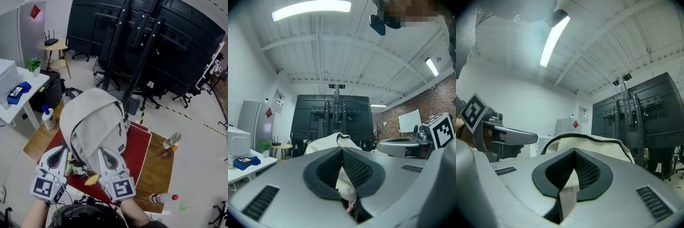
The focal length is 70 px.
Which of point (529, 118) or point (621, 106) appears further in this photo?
point (529, 118)

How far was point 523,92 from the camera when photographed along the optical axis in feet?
5.775

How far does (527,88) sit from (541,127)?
49.94 inches

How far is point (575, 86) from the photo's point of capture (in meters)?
2.627

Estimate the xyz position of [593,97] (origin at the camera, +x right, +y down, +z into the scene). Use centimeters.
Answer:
(110.4, -79.3, 309.2)

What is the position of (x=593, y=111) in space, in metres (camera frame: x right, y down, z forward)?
(0.426, -0.037, 1.205)

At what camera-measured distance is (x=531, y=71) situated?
77.74 inches

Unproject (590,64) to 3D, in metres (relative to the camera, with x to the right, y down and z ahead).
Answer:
(0.567, -1.425, 1.607)

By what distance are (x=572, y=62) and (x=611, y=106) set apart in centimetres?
144.4

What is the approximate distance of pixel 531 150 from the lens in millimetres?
965

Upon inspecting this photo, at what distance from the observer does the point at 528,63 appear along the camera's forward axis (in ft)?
5.595

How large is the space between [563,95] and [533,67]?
1.435m

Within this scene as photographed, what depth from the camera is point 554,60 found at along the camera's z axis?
5.367ft

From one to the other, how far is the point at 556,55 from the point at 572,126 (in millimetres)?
1951

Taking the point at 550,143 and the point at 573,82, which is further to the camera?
the point at 573,82

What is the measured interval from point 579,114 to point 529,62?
244.5 centimetres

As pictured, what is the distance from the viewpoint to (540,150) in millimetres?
864

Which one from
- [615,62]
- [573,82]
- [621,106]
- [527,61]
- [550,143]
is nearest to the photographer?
[550,143]

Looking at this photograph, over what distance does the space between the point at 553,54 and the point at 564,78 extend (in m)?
0.949

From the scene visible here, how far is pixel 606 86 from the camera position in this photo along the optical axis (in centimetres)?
223.2

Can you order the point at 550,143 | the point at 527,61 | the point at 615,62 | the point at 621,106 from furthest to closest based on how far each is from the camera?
the point at 527,61
the point at 615,62
the point at 621,106
the point at 550,143

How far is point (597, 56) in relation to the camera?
4.435 ft

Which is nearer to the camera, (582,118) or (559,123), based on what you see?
(559,123)
